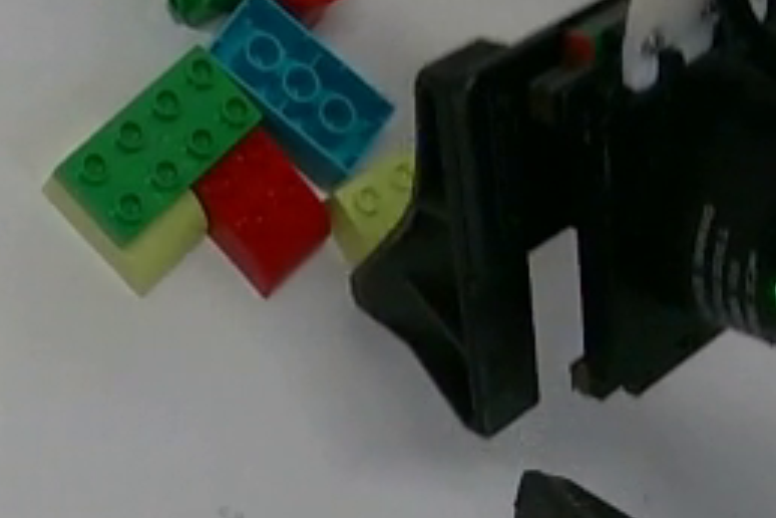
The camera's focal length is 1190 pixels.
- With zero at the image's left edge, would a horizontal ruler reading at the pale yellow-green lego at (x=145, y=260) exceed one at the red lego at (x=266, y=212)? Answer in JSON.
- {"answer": "no"}
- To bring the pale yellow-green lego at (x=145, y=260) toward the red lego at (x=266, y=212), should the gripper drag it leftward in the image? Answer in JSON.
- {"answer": "no"}
